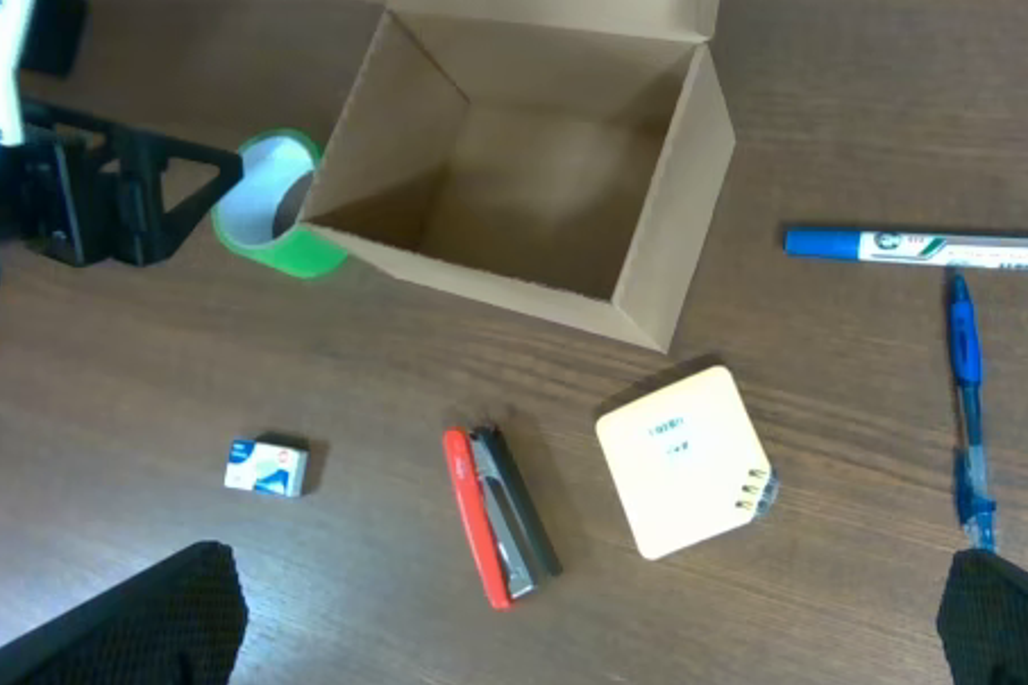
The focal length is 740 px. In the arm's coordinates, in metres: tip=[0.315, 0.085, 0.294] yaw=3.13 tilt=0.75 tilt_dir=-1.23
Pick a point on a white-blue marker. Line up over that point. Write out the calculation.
White-blue marker: at (824, 243)
Spot straight below the gripper: (779, 533)
Error right in the picture ≈ 0.032 m
Error up in the picture ≈ 0.148 m
Picture right, in the arm's axes = (cos(yaw), sin(yaw)) = (cos(3.13), sin(3.13)) = (-1.000, 0.012)
Picture up, in the arm's axes = (-sin(yaw), cos(yaw)) = (-0.012, -1.000)
Move = error right × picture right + error up × picture up = 0.032 × (-1.000, 0.012) + 0.148 × (-0.012, -1.000) = (-0.034, -0.148) m
Target = tip + move = (0.315, 0.085) + (-0.034, -0.148) = (0.281, -0.063) m
Length of the move = √((-0.034)² + (-0.148)²) = 0.152 m
Lined up already (within 0.02 m)? 0.152 ≥ 0.02, so no
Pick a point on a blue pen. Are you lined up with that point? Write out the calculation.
Blue pen: at (972, 479)
Spot straight below the gripper: (779, 533)
Error right in the picture ≈ 0.091 m
Error up in the picture ≈ 0.026 m
Picture right, in the arm's axes = (cos(yaw), sin(yaw)) = (cos(3.13), sin(3.13)) = (-1.000, 0.012)
Picture up, in the arm's axes = (-sin(yaw), cos(yaw)) = (-0.012, -1.000)
Move = error right × picture right + error up × picture up = 0.091 × (-1.000, 0.012) + 0.026 × (-0.012, -1.000) = (-0.091, -0.025) m
Target = tip + move = (0.315, 0.085) + (-0.091, -0.025) = (0.224, 0.060) m
Length of the move = √((-0.091)² + (-0.025)²) = 0.094 m
Lined up (within 0.02 m)? 0.094 ≥ 0.02, so no
